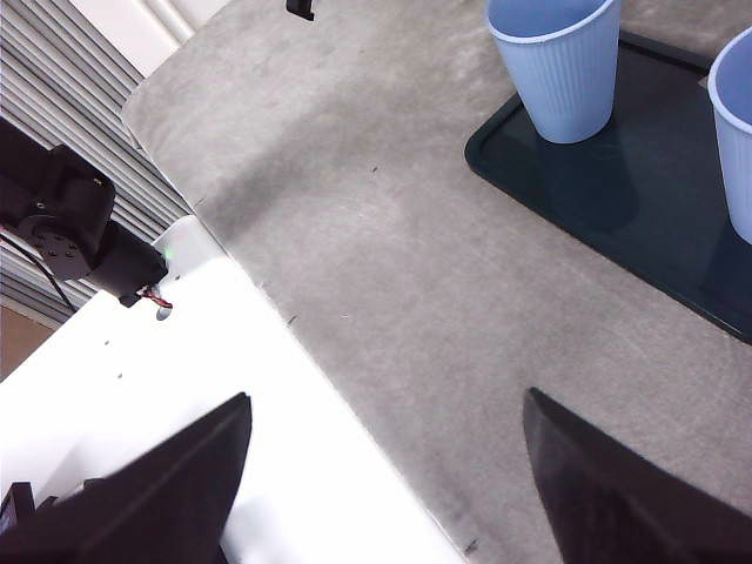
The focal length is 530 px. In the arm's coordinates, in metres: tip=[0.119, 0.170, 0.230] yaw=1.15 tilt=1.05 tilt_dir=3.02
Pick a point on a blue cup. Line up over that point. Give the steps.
Blue cup: at (557, 44)
Going straight down, the gripper lands at: (567, 548)
Error right in the picture ≈ 0.062 m
Error up in the picture ≈ 0.248 m
Picture right, in the arm's axes = (cos(yaw), sin(yaw)) = (cos(1.15), sin(1.15)) = (0.408, 0.913)
Picture up, in the arm's axes = (-sin(yaw), cos(yaw)) = (-0.913, 0.408)
Move = error right × picture right + error up × picture up = 0.062 × (0.408, 0.913) + 0.248 × (-0.913, 0.408) = (-0.201, 0.158) m
Target = tip + move = (0.119, 0.170) + (-0.201, 0.158) = (-0.082, 0.328) m
Distance to move = √((-0.201)² + 0.158²) = 0.256 m
Lined up to begin with (within 0.02 m)? 0.256 ≥ 0.02, so no
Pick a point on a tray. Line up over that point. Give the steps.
Tray: at (636, 190)
Going straight down, the gripper lands at: (567, 548)
Error right in the picture ≈ 0.087 m
Error up in the picture ≈ 0.211 m
Picture right, in the arm's axes = (cos(yaw), sin(yaw)) = (cos(1.15), sin(1.15)) = (0.408, 0.913)
Picture up, in the arm's axes = (-sin(yaw), cos(yaw)) = (-0.913, 0.408)
Move = error right × picture right + error up × picture up = 0.087 × (0.408, 0.913) + 0.211 × (-0.913, 0.408) = (-0.157, 0.166) m
Target = tip + move = (0.119, 0.170) + (-0.157, 0.166) = (-0.038, 0.336) m
Distance to move = √((-0.157)² + 0.166²) = 0.228 m
Lined up to begin with (within 0.02 m)? 0.228 ≥ 0.02, so no
